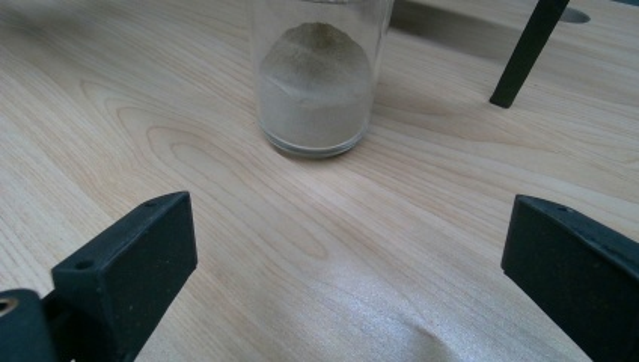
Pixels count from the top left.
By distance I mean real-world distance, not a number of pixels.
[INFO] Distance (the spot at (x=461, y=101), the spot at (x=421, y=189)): 9 cm
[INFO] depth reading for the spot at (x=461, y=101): 22 cm
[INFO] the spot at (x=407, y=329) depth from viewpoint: 12 cm
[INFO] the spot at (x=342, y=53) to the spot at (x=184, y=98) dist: 11 cm
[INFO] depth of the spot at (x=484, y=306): 13 cm
